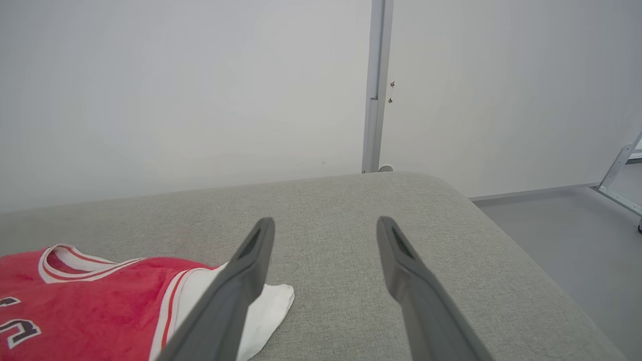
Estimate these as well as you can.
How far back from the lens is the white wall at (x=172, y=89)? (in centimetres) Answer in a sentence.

I'd say 47.6 cm.

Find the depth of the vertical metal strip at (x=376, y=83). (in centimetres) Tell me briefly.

Depth: 56.9 cm.

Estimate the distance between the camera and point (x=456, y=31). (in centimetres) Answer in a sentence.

That's 55.5 cm.

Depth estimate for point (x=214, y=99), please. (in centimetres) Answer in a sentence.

Its depth is about 50.2 cm.

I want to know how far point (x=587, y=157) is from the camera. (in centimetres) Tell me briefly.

Roughly 83.7 cm.

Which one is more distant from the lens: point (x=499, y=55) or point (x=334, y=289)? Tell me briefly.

Looks like point (x=499, y=55).

